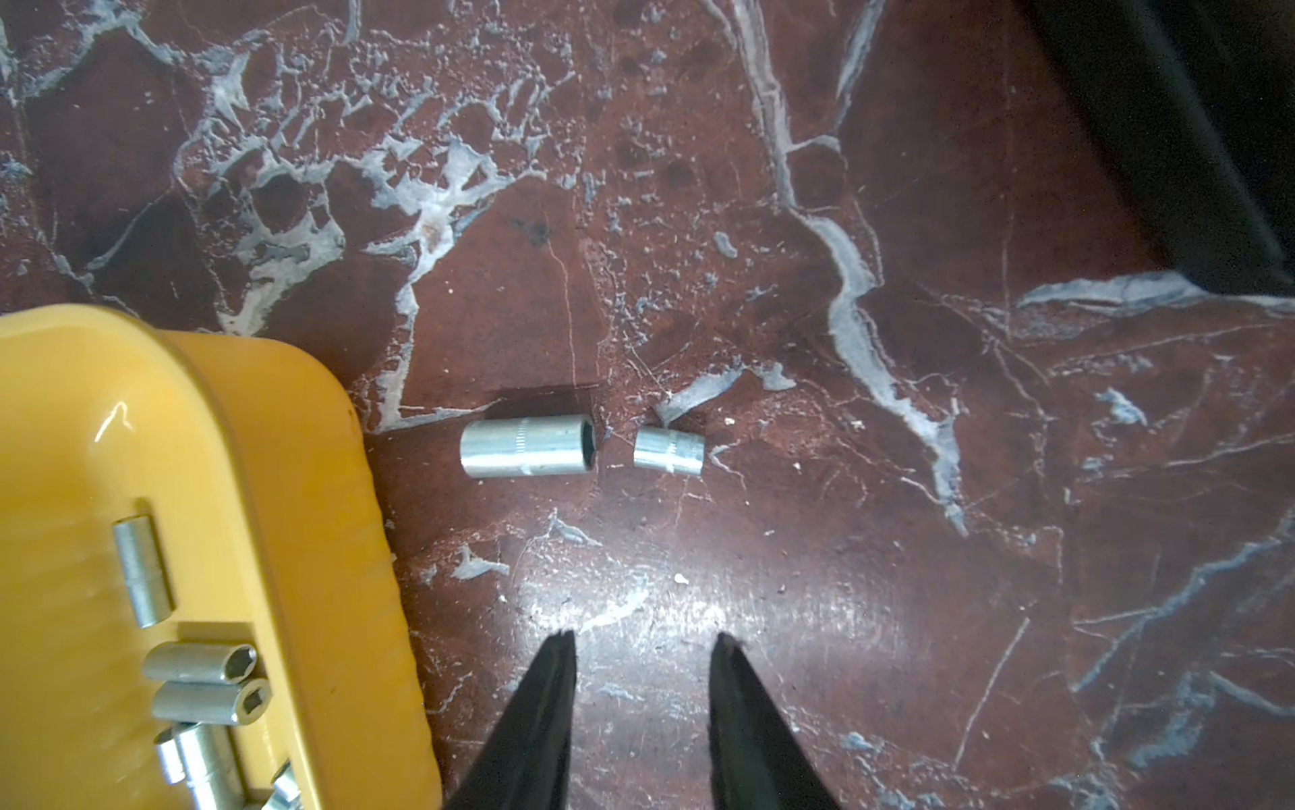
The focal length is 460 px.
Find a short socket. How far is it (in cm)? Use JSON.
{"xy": [670, 452], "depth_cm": 15.8}
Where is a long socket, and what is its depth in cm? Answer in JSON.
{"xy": [527, 446], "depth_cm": 16.1}
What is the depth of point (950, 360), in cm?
15.2
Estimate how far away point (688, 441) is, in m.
0.158
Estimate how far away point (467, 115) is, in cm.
16.8
